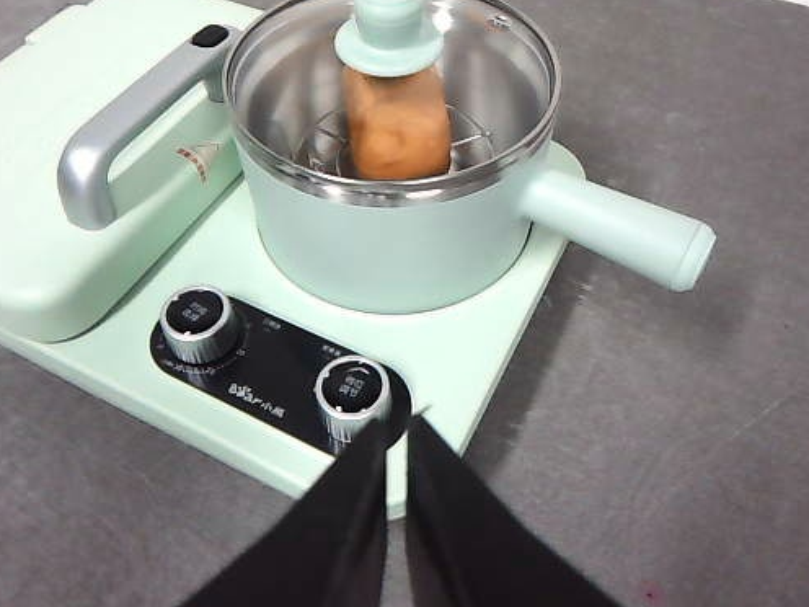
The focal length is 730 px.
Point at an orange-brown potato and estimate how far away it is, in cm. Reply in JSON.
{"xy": [400, 129], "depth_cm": 34.0}
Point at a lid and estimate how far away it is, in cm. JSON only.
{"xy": [389, 39], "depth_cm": 31.6}
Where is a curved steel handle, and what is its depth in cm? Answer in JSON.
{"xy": [95, 146], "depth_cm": 34.6}
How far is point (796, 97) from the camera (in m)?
0.554
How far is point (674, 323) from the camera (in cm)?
42.7
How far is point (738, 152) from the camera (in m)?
0.517
